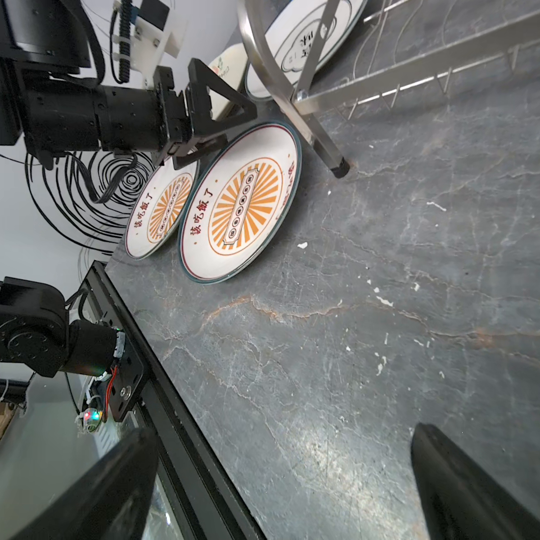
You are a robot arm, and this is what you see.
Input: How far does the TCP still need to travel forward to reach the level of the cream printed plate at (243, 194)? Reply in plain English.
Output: 12.5 inches in the pointing direction.
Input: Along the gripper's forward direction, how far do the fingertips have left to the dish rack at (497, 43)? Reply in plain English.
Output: The dish rack: 4.3 inches.
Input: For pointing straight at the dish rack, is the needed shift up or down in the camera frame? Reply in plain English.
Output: Up, as the camera sees it.
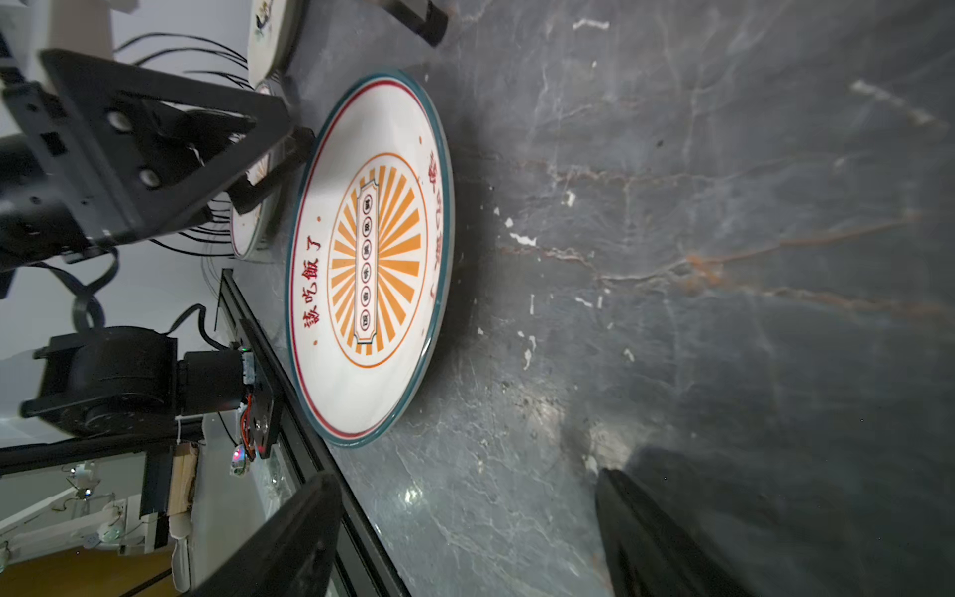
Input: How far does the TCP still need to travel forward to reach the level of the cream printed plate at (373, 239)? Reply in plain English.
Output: 5.3 inches in the pointing direction.
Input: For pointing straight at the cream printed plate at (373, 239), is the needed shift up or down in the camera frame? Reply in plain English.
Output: Up, as the camera sees it.
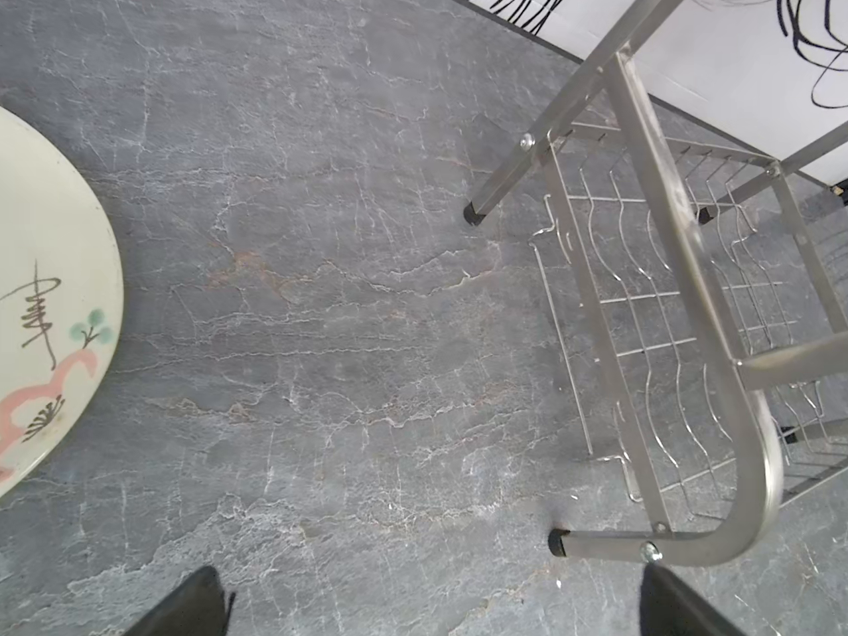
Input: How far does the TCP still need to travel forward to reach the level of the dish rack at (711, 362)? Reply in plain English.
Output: 3.9 inches in the pointing direction.
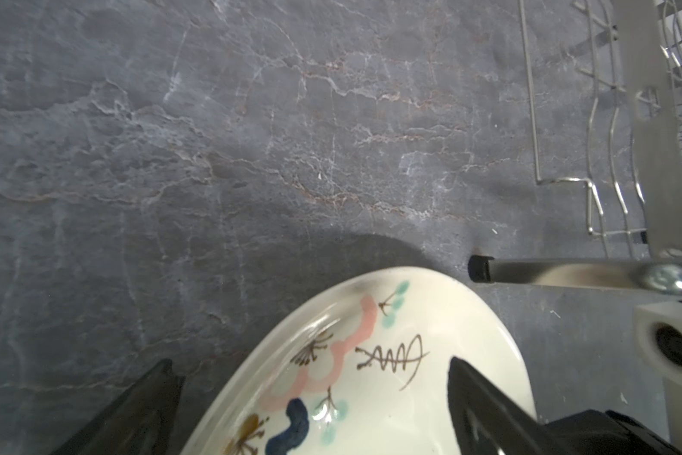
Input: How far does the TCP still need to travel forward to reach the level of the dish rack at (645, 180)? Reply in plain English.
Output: 1.9 inches in the pointing direction.
